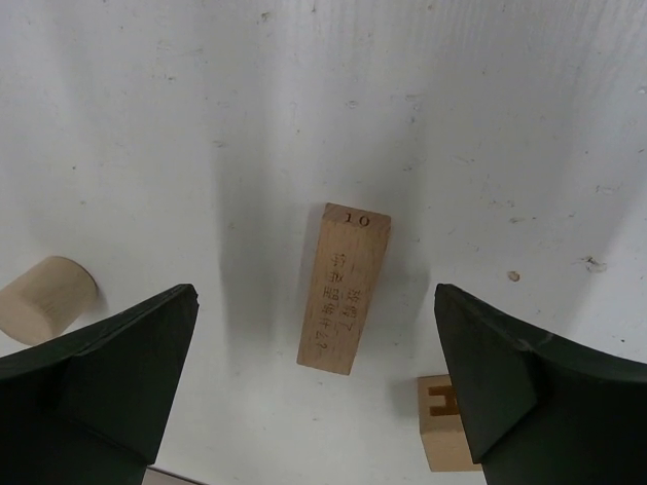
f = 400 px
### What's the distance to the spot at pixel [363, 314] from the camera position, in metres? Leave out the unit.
0.158

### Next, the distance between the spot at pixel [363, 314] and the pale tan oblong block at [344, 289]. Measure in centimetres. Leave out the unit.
1.4

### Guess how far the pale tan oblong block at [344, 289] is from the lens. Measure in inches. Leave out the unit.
6.0

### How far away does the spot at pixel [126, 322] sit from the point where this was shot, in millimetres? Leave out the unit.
104

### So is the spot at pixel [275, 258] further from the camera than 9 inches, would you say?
nope

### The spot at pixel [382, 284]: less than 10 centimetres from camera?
nope

